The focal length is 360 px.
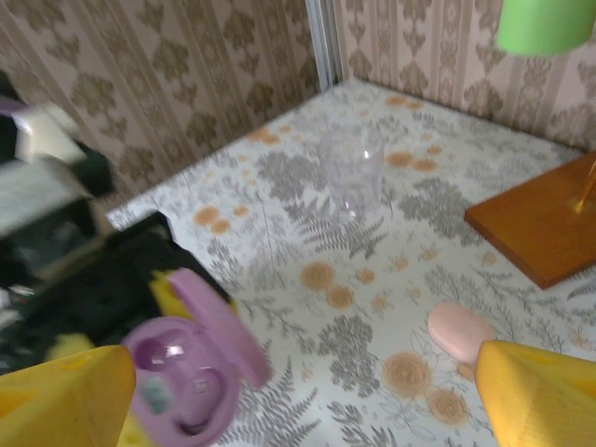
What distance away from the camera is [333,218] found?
1.622ft

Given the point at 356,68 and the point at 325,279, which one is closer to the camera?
the point at 325,279

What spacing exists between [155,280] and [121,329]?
4.4 cm

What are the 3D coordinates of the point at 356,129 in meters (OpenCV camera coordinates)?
(0.072, -0.122, 0.475)

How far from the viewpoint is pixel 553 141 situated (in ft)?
1.71

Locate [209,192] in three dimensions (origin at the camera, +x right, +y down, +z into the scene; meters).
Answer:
(-0.149, -0.051, 0.596)

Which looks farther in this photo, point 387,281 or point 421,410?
point 387,281

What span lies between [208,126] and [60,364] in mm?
702

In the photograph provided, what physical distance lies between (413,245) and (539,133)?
0.947 feet

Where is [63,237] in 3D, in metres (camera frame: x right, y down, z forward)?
(-0.092, 0.006, 0.140)

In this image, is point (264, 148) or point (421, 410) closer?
point (421, 410)

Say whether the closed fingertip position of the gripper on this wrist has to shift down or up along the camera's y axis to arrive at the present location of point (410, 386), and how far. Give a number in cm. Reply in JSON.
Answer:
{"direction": "down", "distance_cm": 11.1}

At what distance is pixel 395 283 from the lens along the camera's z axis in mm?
403

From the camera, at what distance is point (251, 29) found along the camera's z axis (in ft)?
2.27

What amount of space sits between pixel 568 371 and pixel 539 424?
0.01m

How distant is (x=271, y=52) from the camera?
2.418 ft

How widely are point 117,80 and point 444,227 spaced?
559mm

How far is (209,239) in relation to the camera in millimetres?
515

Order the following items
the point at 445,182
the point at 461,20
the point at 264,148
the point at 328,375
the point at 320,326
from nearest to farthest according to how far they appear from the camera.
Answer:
1. the point at 328,375
2. the point at 320,326
3. the point at 445,182
4. the point at 461,20
5. the point at 264,148

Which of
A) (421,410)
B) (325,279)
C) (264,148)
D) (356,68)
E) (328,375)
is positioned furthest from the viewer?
(356,68)

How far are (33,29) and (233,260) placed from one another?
0.43 m

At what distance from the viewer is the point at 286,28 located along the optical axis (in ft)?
2.40

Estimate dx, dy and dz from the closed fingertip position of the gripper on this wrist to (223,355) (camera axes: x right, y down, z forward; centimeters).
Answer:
(-3.3, 1.9, 5.8)

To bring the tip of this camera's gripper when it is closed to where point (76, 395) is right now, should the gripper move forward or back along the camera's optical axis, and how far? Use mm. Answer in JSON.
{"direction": "back", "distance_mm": 21}

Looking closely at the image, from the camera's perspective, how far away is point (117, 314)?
0.623 ft

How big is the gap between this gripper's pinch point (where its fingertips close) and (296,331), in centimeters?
30.4

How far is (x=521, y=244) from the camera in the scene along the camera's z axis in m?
0.39
